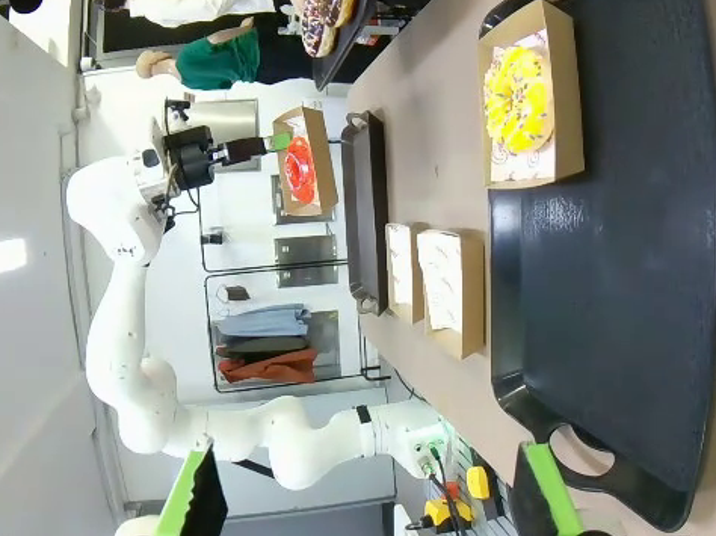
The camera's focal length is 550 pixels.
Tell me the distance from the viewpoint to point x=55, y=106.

367.0 centimetres

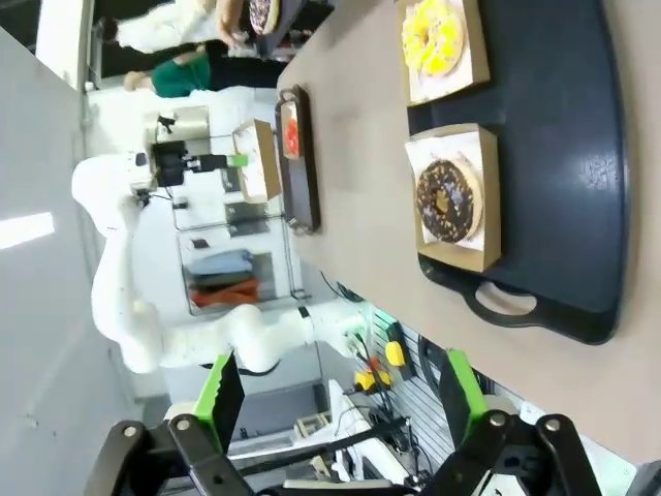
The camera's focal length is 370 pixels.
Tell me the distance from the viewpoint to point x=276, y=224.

434.4 centimetres

